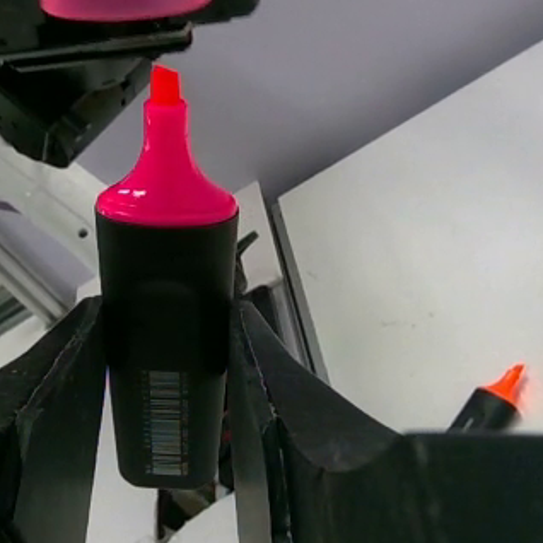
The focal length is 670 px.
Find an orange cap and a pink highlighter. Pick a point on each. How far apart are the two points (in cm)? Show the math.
Orange cap: pixel (509, 385), depth ~ 40.1 cm
Pink highlighter: pixel (168, 222), depth ~ 12.5 cm
Difference in the image plane ~ 21.7 cm
Depth difference = 40.1 - 12.5 = 27.6 cm
Distance = sqrt(difference in the image plane**2 + depth difference**2) = sqrt(21.7**2 + 27.6**2) = 35.1 cm
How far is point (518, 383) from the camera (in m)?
0.408
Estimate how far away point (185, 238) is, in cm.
12.7
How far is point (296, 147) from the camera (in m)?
0.767
